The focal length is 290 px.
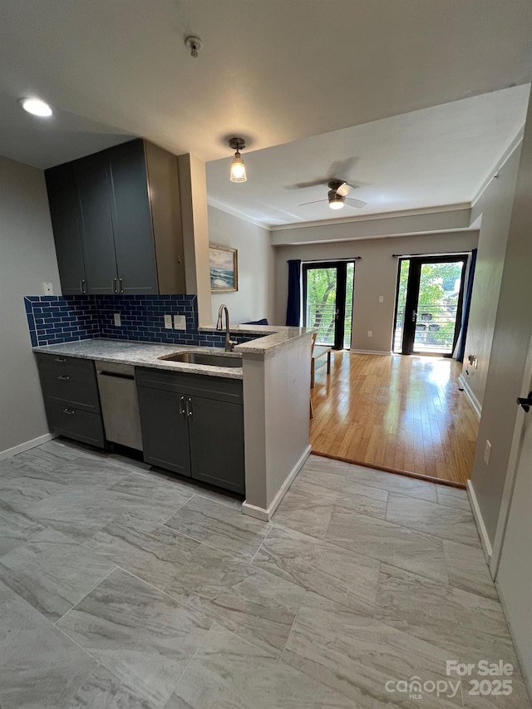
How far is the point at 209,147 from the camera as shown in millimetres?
2219

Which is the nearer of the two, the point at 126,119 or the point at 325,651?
the point at 325,651

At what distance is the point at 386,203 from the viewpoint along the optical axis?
14.8 feet

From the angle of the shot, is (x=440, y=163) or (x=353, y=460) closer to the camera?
(x=353, y=460)

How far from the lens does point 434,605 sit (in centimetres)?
129

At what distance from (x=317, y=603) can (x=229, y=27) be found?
8.21 feet

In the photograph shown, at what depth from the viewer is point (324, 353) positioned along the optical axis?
15.0 feet

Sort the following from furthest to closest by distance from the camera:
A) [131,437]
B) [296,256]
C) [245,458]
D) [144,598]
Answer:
[296,256]
[131,437]
[245,458]
[144,598]

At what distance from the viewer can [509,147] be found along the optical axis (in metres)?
2.69

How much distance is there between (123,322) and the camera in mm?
2943

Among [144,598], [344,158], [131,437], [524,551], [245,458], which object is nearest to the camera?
[524,551]

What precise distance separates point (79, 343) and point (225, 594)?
2.52 meters

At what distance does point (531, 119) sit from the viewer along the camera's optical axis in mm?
1397

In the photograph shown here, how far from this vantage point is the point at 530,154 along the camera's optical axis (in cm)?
138

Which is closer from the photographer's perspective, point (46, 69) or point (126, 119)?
point (46, 69)

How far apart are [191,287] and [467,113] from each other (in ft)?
8.14

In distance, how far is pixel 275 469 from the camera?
186 centimetres

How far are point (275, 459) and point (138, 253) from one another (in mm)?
1857

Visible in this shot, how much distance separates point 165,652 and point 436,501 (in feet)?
5.69

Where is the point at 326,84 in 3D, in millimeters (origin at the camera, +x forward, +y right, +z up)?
(1523, 315, 1412)

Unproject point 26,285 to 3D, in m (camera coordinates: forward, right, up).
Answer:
(2.51, -2.07, 0.59)

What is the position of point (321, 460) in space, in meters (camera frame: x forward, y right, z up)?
(2.41, 0.46, -0.88)

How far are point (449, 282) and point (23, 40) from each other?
6211mm
